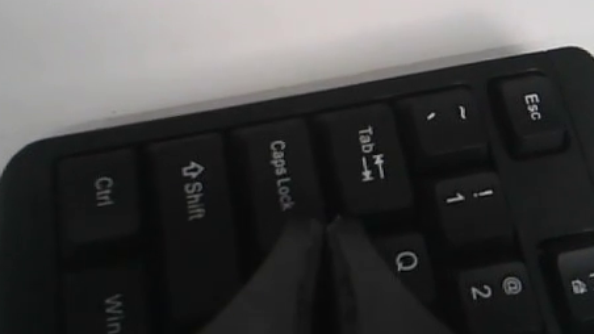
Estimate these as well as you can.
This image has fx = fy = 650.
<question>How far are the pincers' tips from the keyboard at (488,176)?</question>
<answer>Roughly 44 mm.</answer>
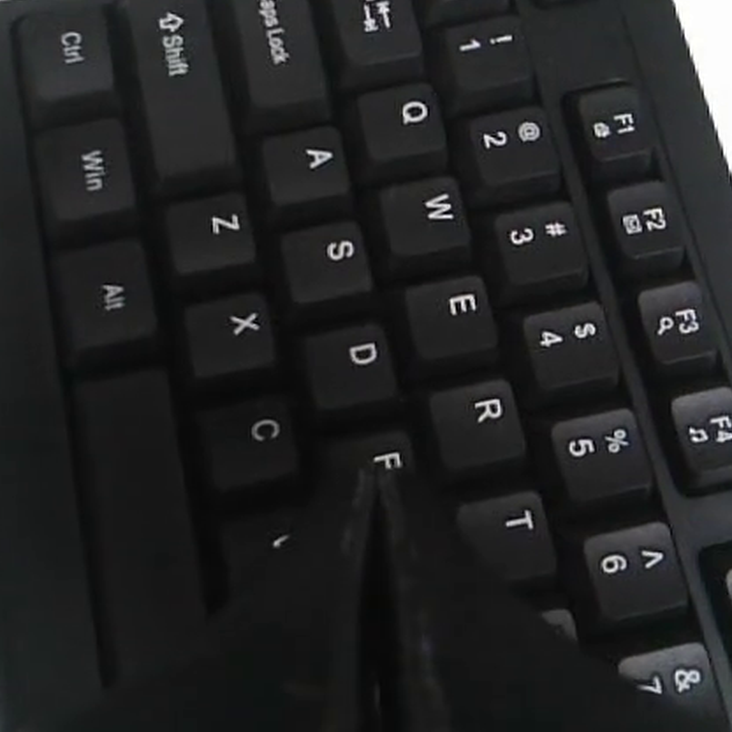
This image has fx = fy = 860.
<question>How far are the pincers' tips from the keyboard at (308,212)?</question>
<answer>Roughly 66 mm.</answer>
